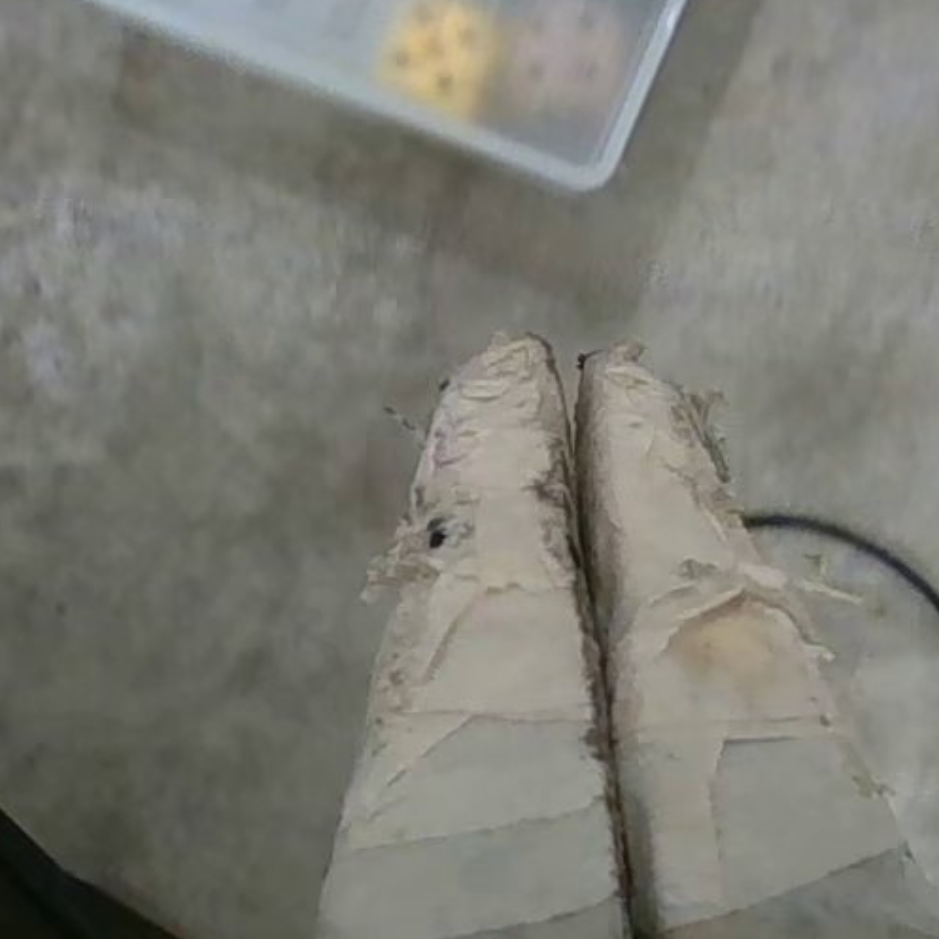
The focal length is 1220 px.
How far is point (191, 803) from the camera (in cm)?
57.1
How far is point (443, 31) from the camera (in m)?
0.521
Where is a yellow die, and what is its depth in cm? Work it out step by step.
Location: (444, 51)
Edge pixels: (392, 27), (493, 77)
Apparent size = sqrt((493 - 392)^2 + (77 - 27)^2) = 113 px
Real size ≈ 4.9 cm
Distance = focal length * real size / apparent size = 1220 * 4.9 / 113 = 52.9 cm
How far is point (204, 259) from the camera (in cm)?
57.3
